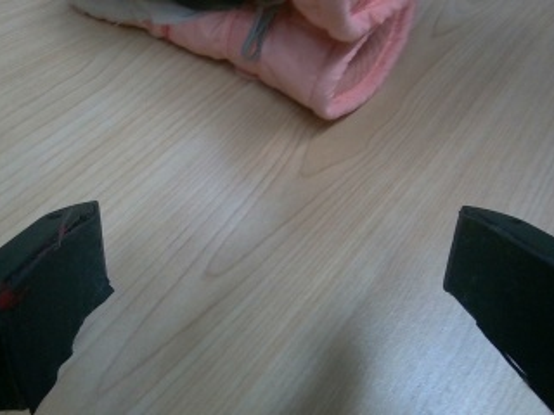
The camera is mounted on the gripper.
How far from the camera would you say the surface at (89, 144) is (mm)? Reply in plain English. The surface at (89, 144) appears at a camera distance of 160 mm.
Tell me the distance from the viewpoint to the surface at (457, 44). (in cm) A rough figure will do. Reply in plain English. Looking through the camera, the surface at (457, 44) is about 22 cm away.
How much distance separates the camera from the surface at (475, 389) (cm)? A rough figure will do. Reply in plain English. The estimated depth of the surface at (475, 389) from the camera is 12 cm.
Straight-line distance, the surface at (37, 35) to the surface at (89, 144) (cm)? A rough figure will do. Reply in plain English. The 3D distance between the surface at (37, 35) and the surface at (89, 144) comes to 9 cm.
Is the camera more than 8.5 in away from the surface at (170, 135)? no
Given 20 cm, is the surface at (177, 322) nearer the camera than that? yes
